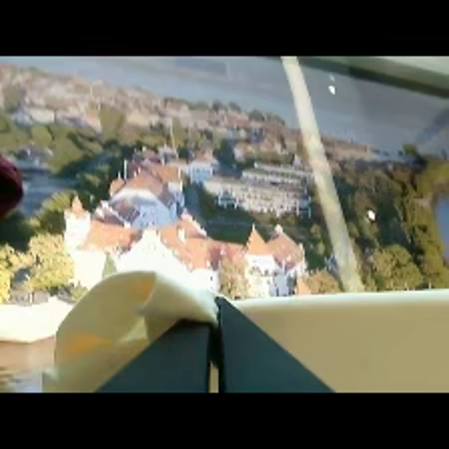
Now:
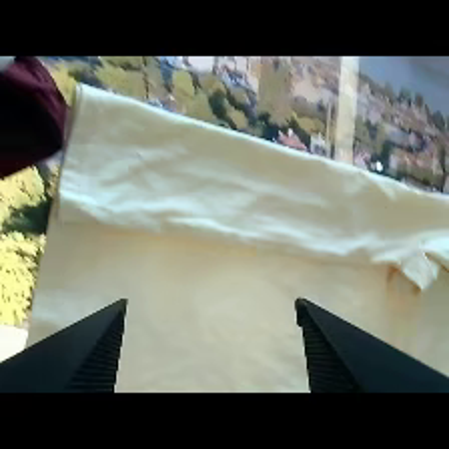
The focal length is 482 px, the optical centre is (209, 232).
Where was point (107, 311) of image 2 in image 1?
on the gripper
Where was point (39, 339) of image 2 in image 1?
on the gripper
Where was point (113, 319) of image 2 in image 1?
on the gripper
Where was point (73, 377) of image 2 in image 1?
on the gripper
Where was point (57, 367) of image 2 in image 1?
on the gripper
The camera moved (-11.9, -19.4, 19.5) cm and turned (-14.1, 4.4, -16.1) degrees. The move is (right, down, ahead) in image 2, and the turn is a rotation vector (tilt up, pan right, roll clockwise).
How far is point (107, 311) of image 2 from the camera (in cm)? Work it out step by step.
Match in image 1: it moves with the camera, so can't triangulate
Depth ≈ 13.8 cm
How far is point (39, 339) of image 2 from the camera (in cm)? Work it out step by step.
Match in image 1: it moves with the camera, so can't triangulate
Depth ≈ 11.0 cm
